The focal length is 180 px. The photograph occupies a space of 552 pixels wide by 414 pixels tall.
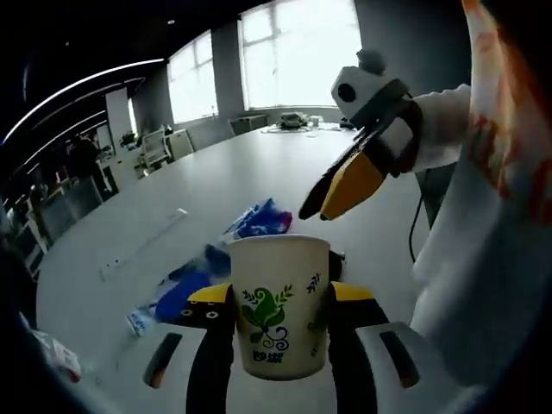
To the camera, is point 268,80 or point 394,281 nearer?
point 394,281

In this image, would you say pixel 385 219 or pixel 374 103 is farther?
pixel 385 219

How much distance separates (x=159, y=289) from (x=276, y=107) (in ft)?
8.311

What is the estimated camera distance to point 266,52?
1905mm

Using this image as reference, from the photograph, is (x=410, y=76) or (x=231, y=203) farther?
(x=410, y=76)

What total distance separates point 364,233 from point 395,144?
25.3 centimetres

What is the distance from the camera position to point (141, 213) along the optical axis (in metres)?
0.456

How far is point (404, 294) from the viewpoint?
0.202 m

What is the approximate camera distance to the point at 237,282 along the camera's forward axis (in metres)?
0.089

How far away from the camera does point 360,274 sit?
0.823 ft

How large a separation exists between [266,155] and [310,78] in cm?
181.0

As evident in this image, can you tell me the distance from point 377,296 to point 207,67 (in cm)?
379.2

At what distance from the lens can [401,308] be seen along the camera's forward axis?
185 mm

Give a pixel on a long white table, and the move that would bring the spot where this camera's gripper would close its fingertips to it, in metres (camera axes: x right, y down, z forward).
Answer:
(259,186), offset (-0.063, -0.104, 0.410)

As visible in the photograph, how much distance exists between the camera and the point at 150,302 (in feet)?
0.686

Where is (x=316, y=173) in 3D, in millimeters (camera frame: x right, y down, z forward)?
(116, -102, 585)

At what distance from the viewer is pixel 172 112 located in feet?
11.299

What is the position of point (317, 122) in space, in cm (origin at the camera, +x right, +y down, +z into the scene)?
(33.1, -74.6, 152.1)
